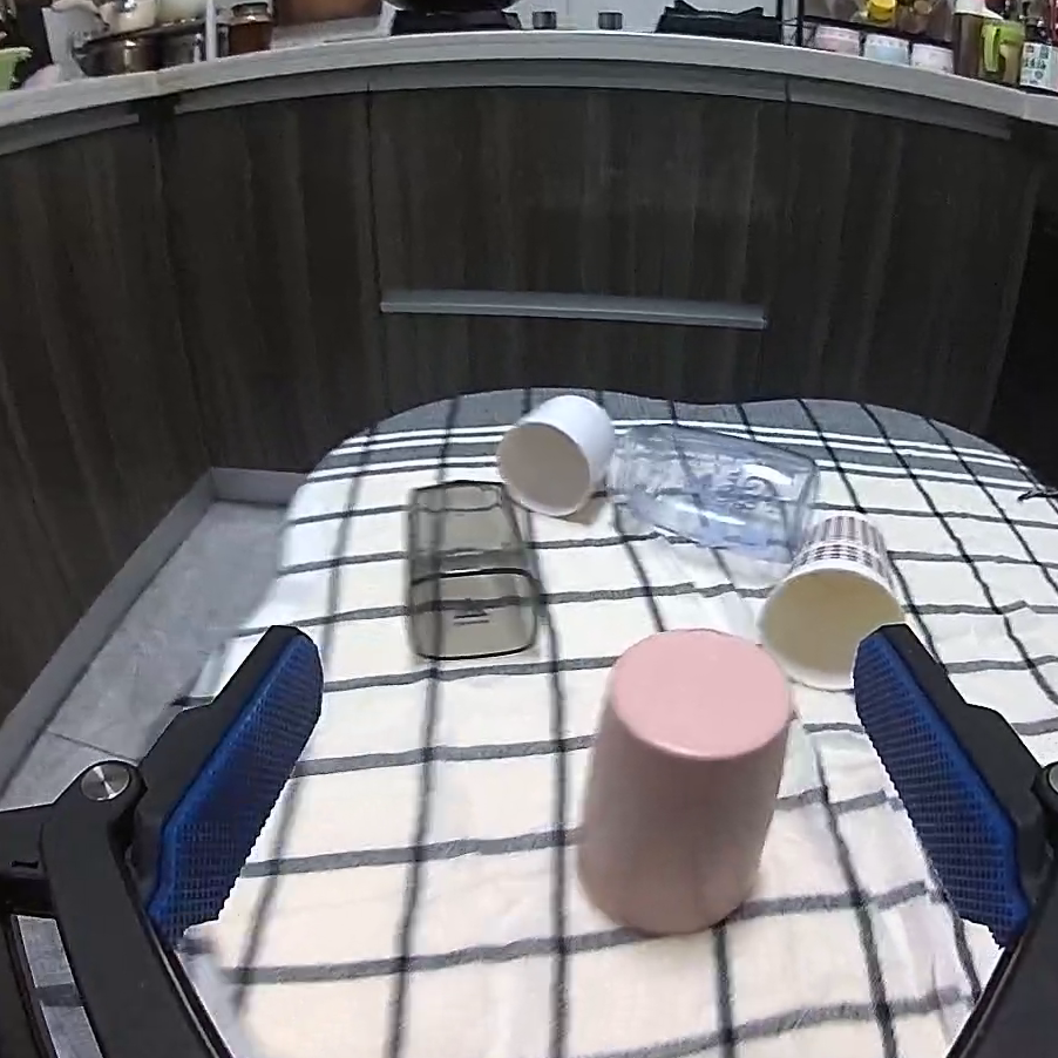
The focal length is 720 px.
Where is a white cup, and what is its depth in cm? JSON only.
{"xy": [553, 458], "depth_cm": 46.7}
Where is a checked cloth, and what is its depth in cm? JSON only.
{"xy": [409, 971], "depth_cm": 20.6}
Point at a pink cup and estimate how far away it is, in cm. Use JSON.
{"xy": [697, 717], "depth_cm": 20.2}
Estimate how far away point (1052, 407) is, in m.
0.876
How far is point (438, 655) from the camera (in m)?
0.361
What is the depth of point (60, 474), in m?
0.824
